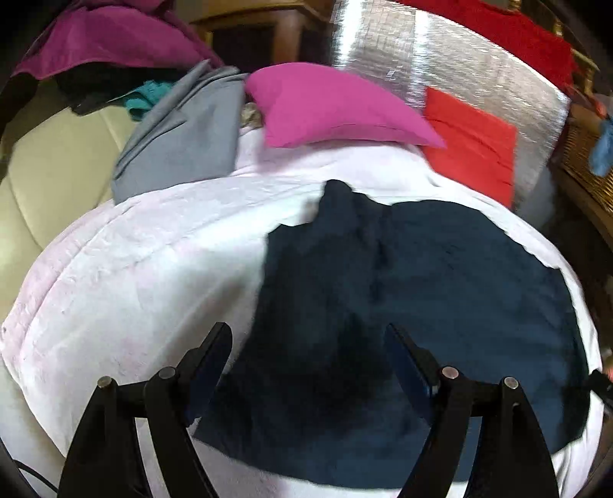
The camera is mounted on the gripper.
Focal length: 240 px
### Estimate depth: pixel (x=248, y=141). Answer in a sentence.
By my estimate, pixel (x=248, y=141) is 45.6 cm from the camera.

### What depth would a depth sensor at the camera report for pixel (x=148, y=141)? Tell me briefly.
The scene depth at pixel (x=148, y=141) is 34.0 cm.

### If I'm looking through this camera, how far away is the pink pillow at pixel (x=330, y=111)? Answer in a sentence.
The distance from the camera to the pink pillow at pixel (x=330, y=111) is 33.4 cm.

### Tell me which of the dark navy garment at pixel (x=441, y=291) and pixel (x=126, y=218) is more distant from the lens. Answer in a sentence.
As for the dark navy garment at pixel (x=441, y=291) and pixel (x=126, y=218), the farther away is pixel (x=126, y=218).

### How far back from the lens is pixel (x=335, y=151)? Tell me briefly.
Pixel (x=335, y=151) sits 44.0 cm from the camera.

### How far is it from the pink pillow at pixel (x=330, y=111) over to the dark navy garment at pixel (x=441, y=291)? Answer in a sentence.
The dark navy garment at pixel (x=441, y=291) lies at a distance from the pink pillow at pixel (x=330, y=111) of about 32.9 cm.

